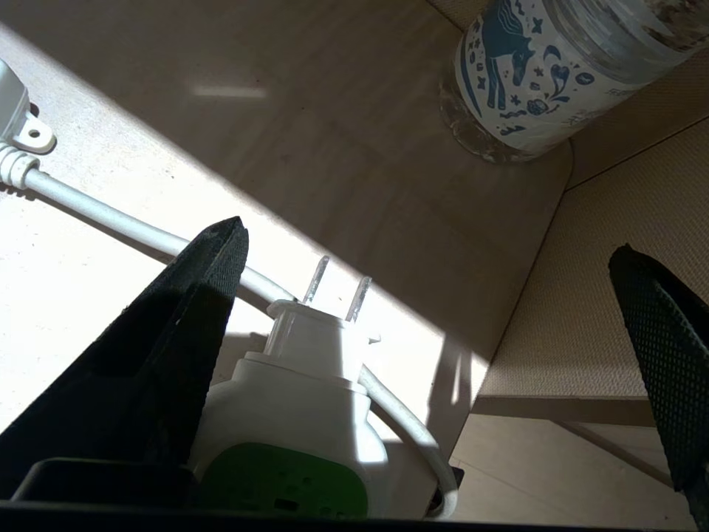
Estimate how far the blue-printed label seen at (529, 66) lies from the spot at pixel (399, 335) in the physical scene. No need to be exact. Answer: about 12 cm
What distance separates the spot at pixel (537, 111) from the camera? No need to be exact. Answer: about 20 cm
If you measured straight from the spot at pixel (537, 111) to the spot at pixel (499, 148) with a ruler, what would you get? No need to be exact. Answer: about 4 cm
